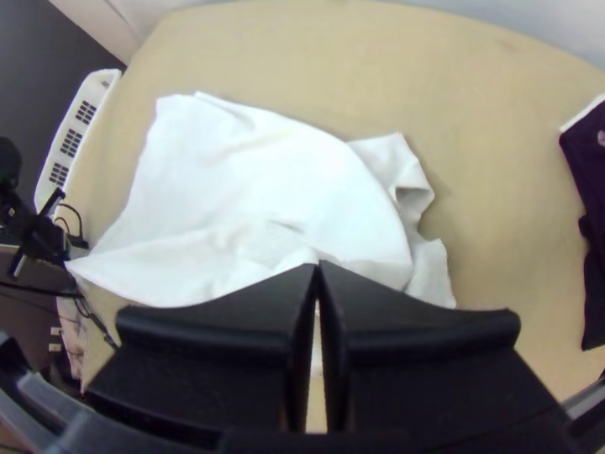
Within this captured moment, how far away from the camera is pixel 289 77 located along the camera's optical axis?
15.67 inches

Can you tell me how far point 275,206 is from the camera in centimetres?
32.9

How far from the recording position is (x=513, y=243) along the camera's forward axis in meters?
0.253

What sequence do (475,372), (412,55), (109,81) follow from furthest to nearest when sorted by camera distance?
1. (109,81)
2. (412,55)
3. (475,372)

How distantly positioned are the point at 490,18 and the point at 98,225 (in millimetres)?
872

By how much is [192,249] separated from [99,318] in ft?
1.140

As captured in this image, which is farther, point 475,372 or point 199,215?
point 199,215

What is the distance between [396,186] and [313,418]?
0.938ft

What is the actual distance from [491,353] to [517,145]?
1.101 feet

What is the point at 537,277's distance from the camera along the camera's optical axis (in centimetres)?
23.5

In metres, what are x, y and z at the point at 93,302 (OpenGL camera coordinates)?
(-0.444, -0.174, -0.482)

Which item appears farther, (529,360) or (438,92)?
(438,92)

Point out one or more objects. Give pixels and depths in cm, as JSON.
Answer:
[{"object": "shirt", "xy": [252, 185], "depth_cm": 36.5}]

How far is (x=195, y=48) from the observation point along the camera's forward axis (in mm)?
516

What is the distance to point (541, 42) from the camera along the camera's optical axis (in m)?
0.255

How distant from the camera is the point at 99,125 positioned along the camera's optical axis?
2.019ft

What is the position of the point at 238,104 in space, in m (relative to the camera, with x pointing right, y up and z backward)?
(-0.105, 0.191, -0.421)

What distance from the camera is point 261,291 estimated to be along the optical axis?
0.234 ft
